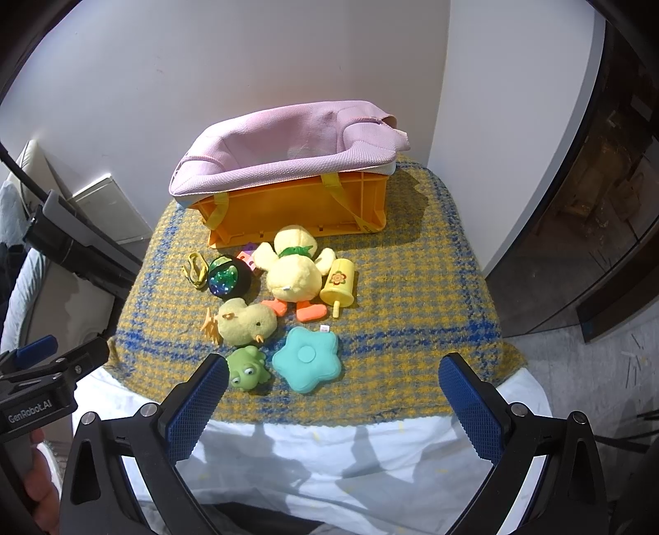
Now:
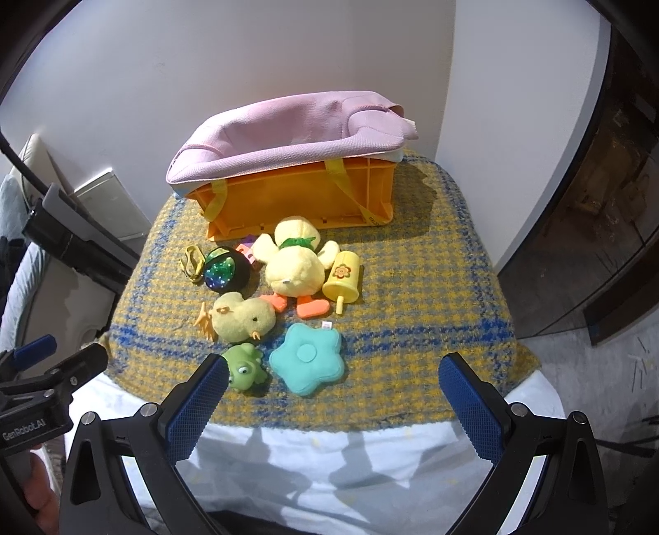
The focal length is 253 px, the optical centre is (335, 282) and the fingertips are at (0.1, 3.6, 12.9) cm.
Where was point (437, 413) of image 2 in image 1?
[427, 408]
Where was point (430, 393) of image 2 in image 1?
[420, 390]
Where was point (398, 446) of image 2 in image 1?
[392, 439]
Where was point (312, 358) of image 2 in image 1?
[311, 358]
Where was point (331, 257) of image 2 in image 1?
[328, 263]
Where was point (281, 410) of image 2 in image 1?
[283, 407]
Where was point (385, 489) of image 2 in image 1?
[381, 478]
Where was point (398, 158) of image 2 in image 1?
[391, 170]
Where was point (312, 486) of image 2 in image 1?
[314, 476]
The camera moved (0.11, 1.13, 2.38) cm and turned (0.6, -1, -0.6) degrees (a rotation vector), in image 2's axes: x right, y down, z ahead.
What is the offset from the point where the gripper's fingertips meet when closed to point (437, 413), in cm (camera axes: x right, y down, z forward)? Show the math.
In image 1: (427, 408)
Lens distortion: too large to triangulate
Depth by eye ≈ 24.2 cm
Right of the camera ≈ 11.6 cm
Down from the camera ≈ 14.8 cm
From the fingertips = (right, down, depth) - fingertips = (11.6, 14.8, 24.2) - (0.1, 3.6, 12.9) = (11.5, 11.2, 11.3) cm
Between the fingers? no
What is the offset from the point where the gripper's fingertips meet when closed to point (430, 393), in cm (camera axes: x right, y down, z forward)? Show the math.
In image 1: (420, 390)
Lens distortion: too large to triangulate
Depth by eye ≈ 25.3 cm
Right of the camera ≈ 10.9 cm
Down from the camera ≈ 12.6 cm
From the fingertips = (right, down, depth) - fingertips = (10.9, 12.6, 25.3) - (0.1, 3.6, 12.9) = (10.8, 9.0, 12.4) cm
Between the fingers? no
